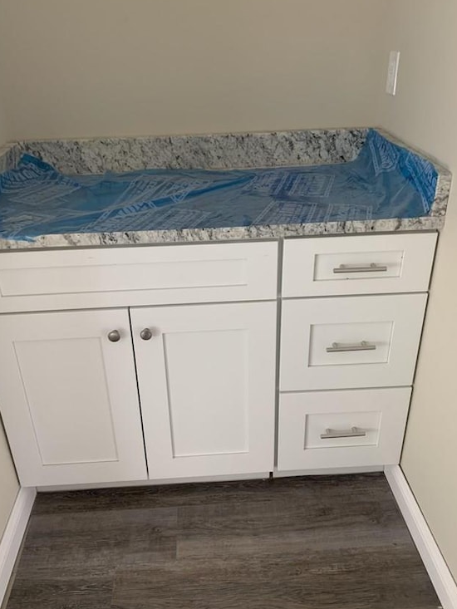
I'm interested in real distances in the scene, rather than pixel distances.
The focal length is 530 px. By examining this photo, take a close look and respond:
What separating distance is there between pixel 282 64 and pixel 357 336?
906mm

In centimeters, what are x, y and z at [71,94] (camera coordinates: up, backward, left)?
(67, -168, 50)

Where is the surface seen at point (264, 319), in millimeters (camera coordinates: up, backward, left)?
(-39, -1406, -96)

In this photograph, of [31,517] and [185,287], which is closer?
[185,287]

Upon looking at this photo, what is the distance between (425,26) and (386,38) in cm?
31

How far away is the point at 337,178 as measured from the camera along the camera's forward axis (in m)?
1.61

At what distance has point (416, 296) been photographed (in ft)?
4.57

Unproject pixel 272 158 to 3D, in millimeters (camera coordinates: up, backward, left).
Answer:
(490, -1771, -146)

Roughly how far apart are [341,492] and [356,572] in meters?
0.27

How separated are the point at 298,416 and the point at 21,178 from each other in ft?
3.61

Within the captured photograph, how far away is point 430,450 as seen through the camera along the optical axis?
142cm

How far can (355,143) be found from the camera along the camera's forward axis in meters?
1.75

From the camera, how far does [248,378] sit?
4.89ft

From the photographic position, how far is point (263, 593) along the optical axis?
1394mm

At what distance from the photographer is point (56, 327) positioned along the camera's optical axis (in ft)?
4.51

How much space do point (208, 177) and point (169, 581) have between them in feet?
3.86

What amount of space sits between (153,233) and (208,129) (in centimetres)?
65

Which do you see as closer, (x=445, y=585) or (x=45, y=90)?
(x=445, y=585)

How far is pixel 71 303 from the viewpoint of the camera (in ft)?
4.44

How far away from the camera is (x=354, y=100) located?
5.75 ft

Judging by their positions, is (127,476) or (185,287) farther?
(127,476)
